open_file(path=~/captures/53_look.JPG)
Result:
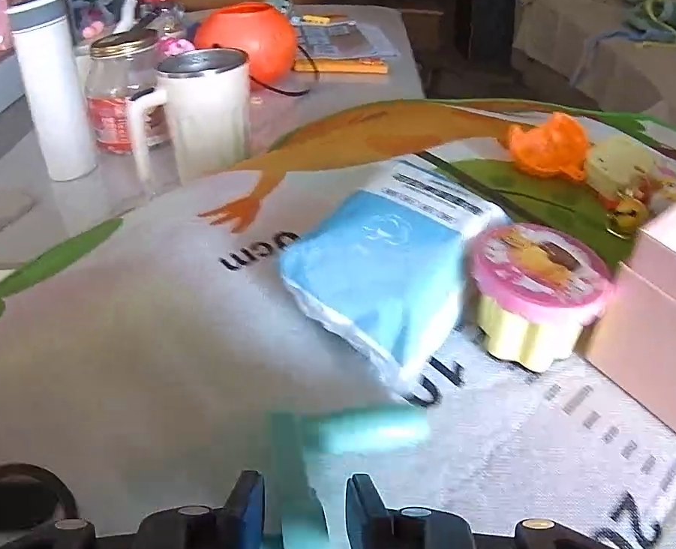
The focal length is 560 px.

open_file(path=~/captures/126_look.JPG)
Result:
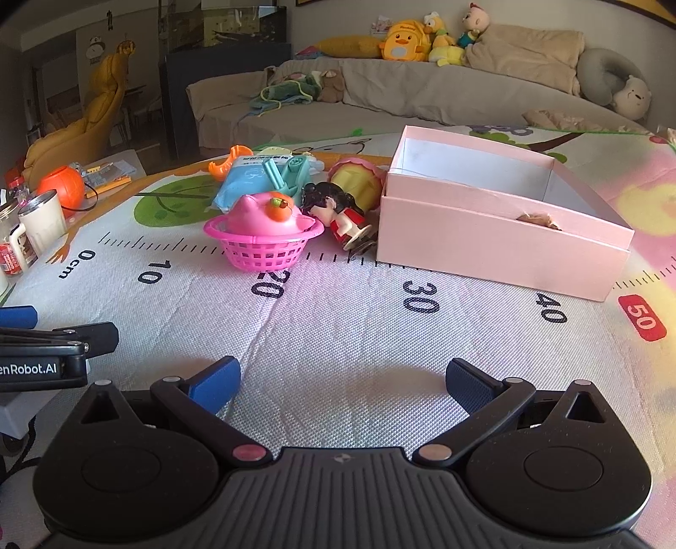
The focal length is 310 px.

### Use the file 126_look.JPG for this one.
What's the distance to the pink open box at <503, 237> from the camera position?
18.6 centimetres.

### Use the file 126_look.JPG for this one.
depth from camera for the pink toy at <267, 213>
17.0 centimetres.

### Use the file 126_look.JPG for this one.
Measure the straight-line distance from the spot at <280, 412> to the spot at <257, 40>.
264.1 centimetres.

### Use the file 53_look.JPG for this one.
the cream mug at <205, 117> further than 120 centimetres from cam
No.

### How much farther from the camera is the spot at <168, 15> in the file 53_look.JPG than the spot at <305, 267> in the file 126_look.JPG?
71.0 centimetres.

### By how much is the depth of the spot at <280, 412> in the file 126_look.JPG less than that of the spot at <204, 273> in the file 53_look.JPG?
13.0 centimetres.

